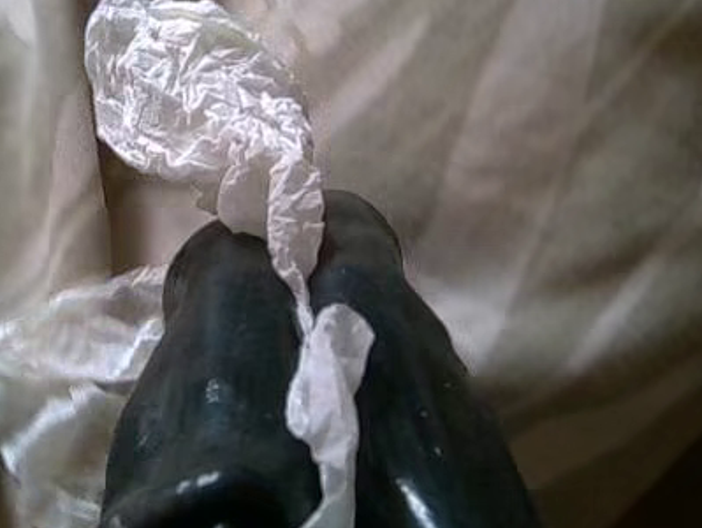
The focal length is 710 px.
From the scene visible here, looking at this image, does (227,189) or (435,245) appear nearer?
(227,189)

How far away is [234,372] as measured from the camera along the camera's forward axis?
6.0 cm

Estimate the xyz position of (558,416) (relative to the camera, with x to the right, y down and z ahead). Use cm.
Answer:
(3.3, 2.4, 11.9)

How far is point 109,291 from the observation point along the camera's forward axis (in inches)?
3.92

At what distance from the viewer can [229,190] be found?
90 mm

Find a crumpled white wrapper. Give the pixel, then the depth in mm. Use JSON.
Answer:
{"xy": [213, 111], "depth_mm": 97}

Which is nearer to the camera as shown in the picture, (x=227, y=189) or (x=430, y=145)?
(x=227, y=189)

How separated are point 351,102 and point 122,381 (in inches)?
2.26

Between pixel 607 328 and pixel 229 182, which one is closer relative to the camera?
pixel 229 182

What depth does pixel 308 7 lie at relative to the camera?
12.6 centimetres

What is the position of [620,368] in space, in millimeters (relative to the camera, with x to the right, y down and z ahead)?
(43, 17, 120)

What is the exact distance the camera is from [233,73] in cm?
10.2

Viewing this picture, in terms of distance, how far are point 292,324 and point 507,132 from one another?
0.065 m

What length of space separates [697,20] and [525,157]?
38 mm

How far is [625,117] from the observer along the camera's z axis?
0.119m

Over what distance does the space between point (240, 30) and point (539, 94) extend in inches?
1.98

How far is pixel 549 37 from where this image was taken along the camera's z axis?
4.81 inches

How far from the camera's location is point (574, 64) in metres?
0.121
